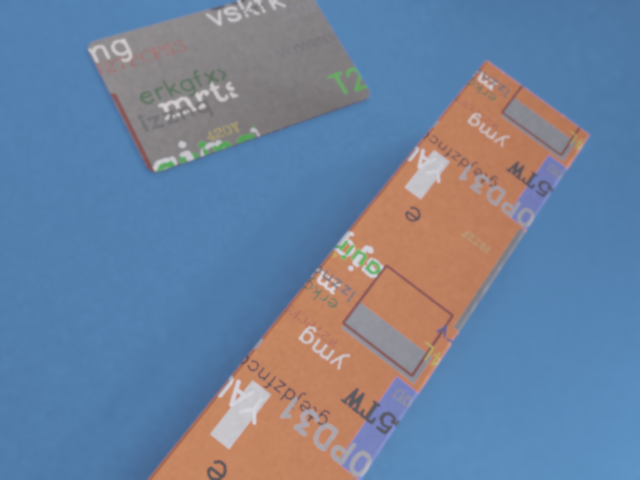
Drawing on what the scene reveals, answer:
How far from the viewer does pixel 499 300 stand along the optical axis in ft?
0.89

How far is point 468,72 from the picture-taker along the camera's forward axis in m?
0.31

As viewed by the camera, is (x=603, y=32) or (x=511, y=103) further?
(x=603, y=32)

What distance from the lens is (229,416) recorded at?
7.61 inches

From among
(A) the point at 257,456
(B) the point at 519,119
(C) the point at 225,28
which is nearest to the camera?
(A) the point at 257,456

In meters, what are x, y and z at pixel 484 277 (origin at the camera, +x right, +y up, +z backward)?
(0.045, -0.010, -0.224)

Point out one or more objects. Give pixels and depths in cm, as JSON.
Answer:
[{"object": "card", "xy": [225, 77], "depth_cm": 28.3}]

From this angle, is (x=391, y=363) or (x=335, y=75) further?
(x=335, y=75)

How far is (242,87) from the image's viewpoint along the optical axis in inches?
11.14

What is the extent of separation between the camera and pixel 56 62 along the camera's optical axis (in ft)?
0.89

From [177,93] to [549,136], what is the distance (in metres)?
0.12

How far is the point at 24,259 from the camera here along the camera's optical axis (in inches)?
9.55

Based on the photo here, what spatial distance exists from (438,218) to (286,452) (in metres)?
0.08

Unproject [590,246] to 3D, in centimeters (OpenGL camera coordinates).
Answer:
(9.6, -0.2, -28.9)

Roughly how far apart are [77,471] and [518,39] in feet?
0.74

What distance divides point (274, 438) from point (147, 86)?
0.448ft

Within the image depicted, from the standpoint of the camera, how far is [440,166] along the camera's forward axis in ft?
0.77

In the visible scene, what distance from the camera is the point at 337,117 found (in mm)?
288
